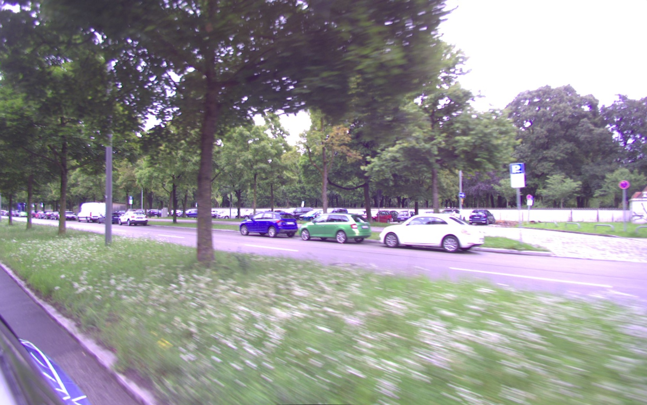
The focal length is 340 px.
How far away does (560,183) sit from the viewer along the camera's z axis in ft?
131

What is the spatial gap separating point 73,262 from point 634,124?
205 ft

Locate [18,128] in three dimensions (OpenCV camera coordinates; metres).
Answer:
(-10.70, -2.53, 11.98)

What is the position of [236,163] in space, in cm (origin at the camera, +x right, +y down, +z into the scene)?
(-696, -309, 2857)

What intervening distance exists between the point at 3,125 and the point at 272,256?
1084cm

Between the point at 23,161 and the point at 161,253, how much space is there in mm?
11946

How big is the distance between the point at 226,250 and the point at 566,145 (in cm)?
5339

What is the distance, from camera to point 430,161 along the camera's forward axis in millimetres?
15654

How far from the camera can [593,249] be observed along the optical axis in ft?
45.8

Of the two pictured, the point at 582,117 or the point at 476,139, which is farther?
the point at 582,117

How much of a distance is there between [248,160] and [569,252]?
19.0 meters

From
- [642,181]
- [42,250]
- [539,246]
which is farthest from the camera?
[642,181]

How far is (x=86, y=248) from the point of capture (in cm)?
990

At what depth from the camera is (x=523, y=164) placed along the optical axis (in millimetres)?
13557

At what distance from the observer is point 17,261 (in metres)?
8.01

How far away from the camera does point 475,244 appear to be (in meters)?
12.5

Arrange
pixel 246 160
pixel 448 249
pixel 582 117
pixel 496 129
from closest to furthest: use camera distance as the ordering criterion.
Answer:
pixel 448 249 < pixel 496 129 < pixel 246 160 < pixel 582 117

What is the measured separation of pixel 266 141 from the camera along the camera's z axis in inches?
1040

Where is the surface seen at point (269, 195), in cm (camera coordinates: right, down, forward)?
(-537, -62, 3660)

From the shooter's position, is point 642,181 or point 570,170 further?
point 570,170

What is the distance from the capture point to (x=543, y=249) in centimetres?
1294

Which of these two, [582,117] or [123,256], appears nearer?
[123,256]

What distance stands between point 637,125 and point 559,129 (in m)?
8.39
